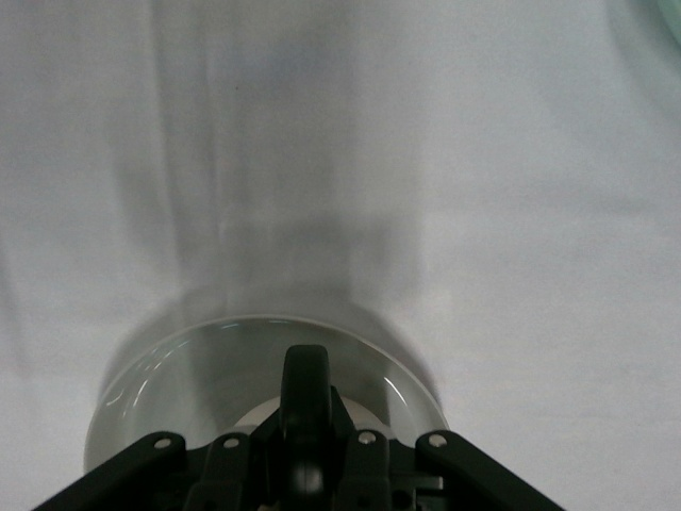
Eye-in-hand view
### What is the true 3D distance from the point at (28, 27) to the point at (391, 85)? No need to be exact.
approximately 154 mm

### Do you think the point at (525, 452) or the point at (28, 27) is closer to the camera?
the point at (28, 27)

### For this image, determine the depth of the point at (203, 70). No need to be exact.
approximately 175 mm

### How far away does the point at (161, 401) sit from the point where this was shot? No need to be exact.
approximately 204 mm

